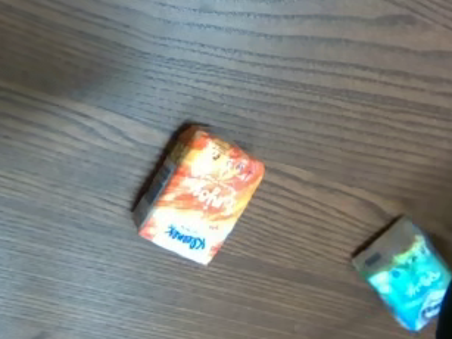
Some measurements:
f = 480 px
(1) In this image, is the orange packet seen at (193, 202) narrower than 2.9 cm?
Solution: Nope
(2) How far back from the lens is the orange packet seen at (193, 202)? I need it in centimeters. Round it.
Solution: 29 cm
